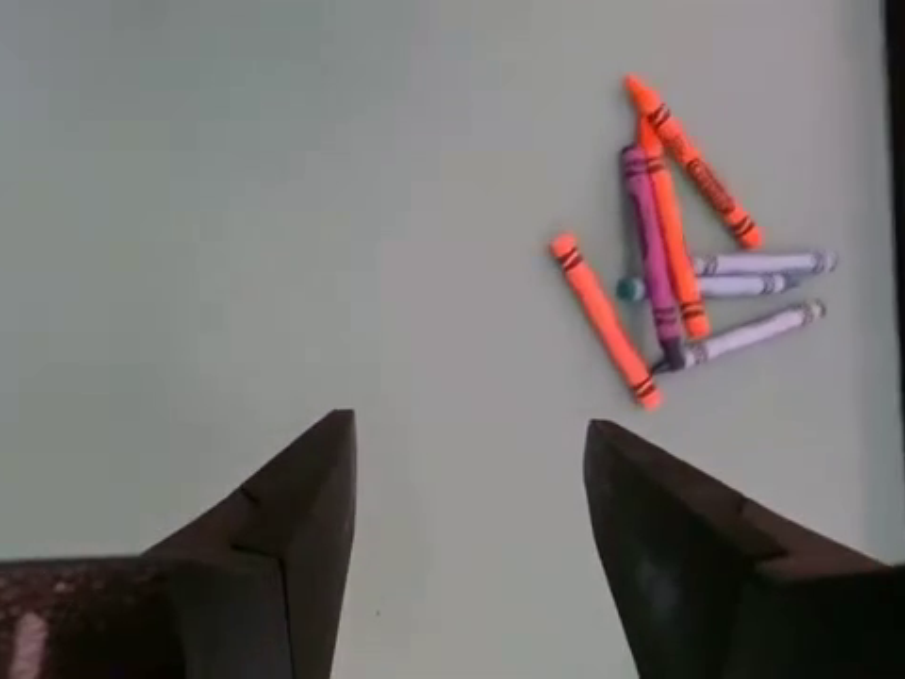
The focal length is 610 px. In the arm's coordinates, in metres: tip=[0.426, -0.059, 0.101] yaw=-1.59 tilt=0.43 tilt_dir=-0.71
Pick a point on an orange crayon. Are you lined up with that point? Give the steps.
Orange crayon: at (581, 276)
Spot straight below the gripper: (363, 389)
Error right in the image ≈ 0.079 m
Error up in the image ≈ 0.041 m
Image right, in the arm's axes = (cos(yaw), sin(yaw)) = (cos(-1.59), sin(-1.59)) = (-0.019, -1.000)
Image up, in the arm's axes = (-sin(yaw), cos(yaw)) = (1.000, -0.019)
Move = error right × image right + error up × image up = 0.079 × (-0.019, -1.000) + 0.041 × (1.000, -0.019) = (0.039, -0.080) m
Goal = tip + move = (0.426, -0.059) + (0.039, -0.080) = (0.465, -0.139) m
Length of the move = √(0.039² + (-0.080)²) = 0.089 m
Lined up (within 0.02 m)? 0.089 ≥ 0.02, so no
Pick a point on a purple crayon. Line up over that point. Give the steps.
Purple crayon: at (634, 166)
Spot straight below the gripper: (363, 389)
Error right in the image ≈ 0.100 m
Error up in the image ≈ 0.082 m
Image right, in the arm's axes = (cos(yaw), sin(yaw)) = (cos(-1.59), sin(-1.59)) = (-0.019, -1.000)
Image up, in the arm's axes = (-sin(yaw), cos(yaw)) = (1.000, -0.019)
Move = error right × image right + error up × image up = 0.100 × (-0.019, -1.000) + 0.082 × (1.000, -0.019) = (0.080, -0.102) m
Goal = tip + move = (0.426, -0.059) + (0.080, -0.102) = (0.506, -0.161) m
Length of the move = √(0.080² + (-0.102)²) = 0.130 m
Lined up before moving (within 0.02 m)? 0.130 ≥ 0.02, so no
